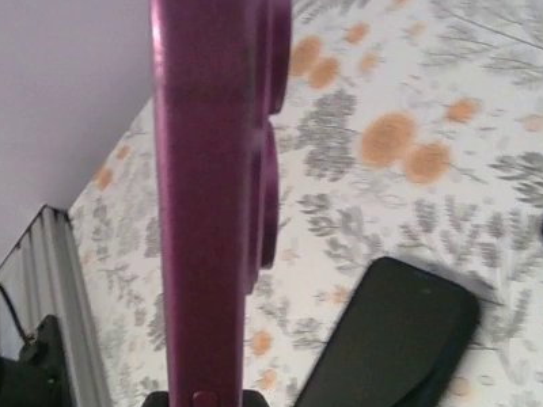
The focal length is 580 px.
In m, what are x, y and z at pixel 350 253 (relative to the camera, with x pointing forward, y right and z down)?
(0.388, 0.050, 0.032)

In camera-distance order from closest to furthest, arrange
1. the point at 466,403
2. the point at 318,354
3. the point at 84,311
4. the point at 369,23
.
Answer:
1. the point at 466,403
2. the point at 318,354
3. the point at 369,23
4. the point at 84,311

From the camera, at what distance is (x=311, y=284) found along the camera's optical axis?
399mm

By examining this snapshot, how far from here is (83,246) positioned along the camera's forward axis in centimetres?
66.0

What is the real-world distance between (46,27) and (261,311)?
0.454m

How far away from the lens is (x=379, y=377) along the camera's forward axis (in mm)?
322

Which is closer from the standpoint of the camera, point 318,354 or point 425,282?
point 425,282

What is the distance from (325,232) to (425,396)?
0.141m

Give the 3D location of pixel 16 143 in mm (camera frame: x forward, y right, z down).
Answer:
(723, -330, -79)

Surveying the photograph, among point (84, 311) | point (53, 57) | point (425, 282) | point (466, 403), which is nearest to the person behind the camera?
point (466, 403)

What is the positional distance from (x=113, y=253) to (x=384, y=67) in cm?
33.6

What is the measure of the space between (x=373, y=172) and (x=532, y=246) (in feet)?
0.397

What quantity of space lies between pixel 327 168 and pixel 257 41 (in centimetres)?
39.0

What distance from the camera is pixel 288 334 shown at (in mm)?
394

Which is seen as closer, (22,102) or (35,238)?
(22,102)

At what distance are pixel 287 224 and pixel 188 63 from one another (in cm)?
39.5

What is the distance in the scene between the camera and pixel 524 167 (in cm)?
33.3

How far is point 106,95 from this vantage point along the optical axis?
73.9 centimetres

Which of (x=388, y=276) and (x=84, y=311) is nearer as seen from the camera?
(x=388, y=276)

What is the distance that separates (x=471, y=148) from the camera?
0.360 m

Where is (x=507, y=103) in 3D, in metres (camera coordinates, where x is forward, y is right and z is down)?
(0.357, 0.135, -0.058)

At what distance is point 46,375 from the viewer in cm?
54.8

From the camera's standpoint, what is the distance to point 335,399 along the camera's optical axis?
1.096 feet
